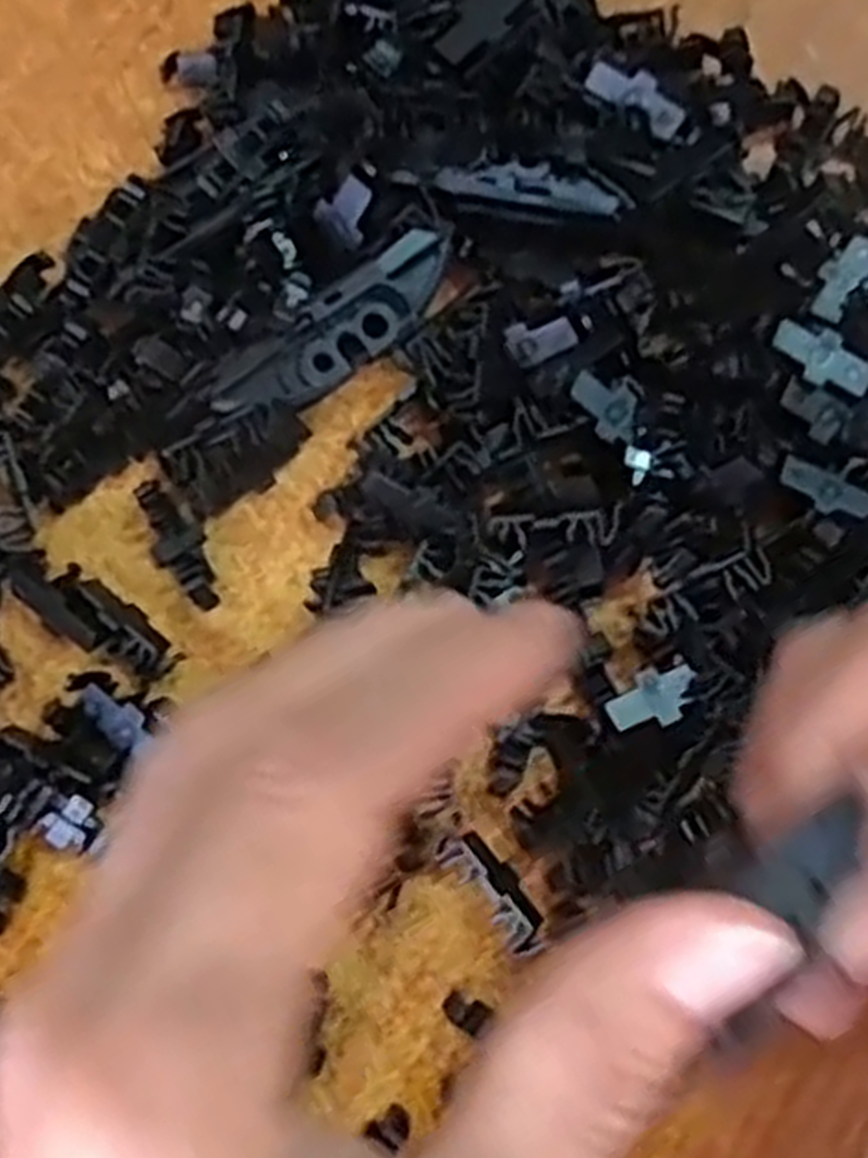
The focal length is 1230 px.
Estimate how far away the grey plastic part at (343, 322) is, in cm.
30.9
